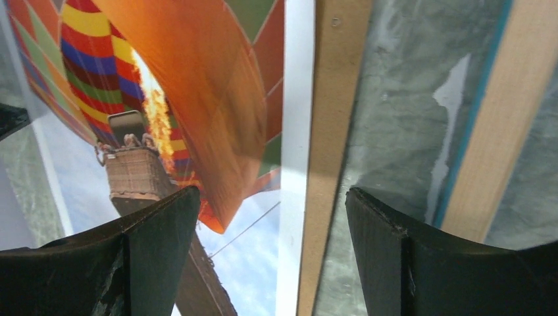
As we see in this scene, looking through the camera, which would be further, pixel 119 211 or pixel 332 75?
pixel 119 211

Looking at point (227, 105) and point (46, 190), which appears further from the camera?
point (46, 190)

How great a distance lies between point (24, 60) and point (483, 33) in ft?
1.14

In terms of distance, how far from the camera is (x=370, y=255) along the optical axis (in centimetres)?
10.8

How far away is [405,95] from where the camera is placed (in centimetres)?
12.5

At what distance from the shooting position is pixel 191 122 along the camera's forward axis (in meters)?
0.18

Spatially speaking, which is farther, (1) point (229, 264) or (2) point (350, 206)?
(1) point (229, 264)

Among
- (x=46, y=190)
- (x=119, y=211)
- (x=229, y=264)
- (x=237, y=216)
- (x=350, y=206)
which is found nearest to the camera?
(x=350, y=206)

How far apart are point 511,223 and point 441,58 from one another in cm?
7.7

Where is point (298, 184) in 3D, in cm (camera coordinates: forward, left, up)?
(16.1, -0.8, -1.6)

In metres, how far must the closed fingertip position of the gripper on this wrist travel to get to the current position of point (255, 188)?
0.03

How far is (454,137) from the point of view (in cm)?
12.1

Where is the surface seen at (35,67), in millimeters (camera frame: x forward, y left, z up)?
(251, 222, 79)

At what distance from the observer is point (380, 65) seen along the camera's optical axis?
0.12 m

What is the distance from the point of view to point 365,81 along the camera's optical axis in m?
0.13

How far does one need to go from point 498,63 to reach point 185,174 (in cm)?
18.6

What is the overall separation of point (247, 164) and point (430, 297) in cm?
12.5

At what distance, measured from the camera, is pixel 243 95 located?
6.26 inches

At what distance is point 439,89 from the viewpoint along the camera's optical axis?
11.8cm

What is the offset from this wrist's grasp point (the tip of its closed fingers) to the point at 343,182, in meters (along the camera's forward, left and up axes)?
(0.003, -0.038, 0.005)

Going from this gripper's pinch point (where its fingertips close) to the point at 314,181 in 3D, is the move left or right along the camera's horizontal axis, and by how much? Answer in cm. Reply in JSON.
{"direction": "right", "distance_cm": 2.2}

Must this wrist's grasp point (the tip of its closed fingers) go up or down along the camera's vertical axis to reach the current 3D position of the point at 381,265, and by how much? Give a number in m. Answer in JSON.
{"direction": "down", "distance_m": 0.018}

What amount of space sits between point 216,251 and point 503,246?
0.581ft

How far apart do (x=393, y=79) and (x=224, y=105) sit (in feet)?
0.31

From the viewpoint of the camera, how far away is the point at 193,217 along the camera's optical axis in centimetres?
14.0

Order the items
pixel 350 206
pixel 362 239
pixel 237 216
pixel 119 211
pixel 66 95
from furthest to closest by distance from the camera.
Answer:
pixel 119 211, pixel 66 95, pixel 237 216, pixel 350 206, pixel 362 239

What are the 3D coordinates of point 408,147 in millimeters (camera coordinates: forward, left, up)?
(132, -57, 4)
